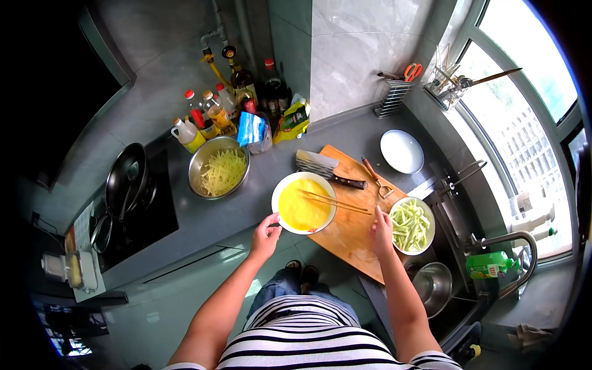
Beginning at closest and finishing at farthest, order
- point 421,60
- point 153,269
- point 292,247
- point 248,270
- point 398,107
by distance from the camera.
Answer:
point 248,270
point 421,60
point 153,269
point 398,107
point 292,247

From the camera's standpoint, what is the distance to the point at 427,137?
734 millimetres

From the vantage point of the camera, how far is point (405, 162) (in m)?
0.673

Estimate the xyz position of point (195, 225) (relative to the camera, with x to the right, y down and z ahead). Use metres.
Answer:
(-0.407, 0.127, 0.628)

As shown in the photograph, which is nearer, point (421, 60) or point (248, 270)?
point (248, 270)

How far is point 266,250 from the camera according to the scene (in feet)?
1.503

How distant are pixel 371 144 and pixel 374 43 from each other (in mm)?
410

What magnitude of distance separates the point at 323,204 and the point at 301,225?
0.317 ft

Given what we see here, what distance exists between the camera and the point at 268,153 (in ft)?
2.402

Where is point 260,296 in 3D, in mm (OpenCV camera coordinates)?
(-147, 365, 578)

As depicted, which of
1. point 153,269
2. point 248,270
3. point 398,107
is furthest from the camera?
point 398,107

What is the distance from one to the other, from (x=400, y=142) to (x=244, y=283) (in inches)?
28.81

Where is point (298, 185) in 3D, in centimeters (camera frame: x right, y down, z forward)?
(-1.3, -2.2, 63.2)

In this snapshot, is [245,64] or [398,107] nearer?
[245,64]

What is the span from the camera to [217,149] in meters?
0.653

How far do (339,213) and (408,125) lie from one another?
1.884ft

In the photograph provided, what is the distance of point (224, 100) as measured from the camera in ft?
1.995

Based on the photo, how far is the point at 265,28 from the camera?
538 mm

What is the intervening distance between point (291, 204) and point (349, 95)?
1.544 feet

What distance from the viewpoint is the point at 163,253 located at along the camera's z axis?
593mm

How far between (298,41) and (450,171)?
791mm

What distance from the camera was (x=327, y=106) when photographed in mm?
662
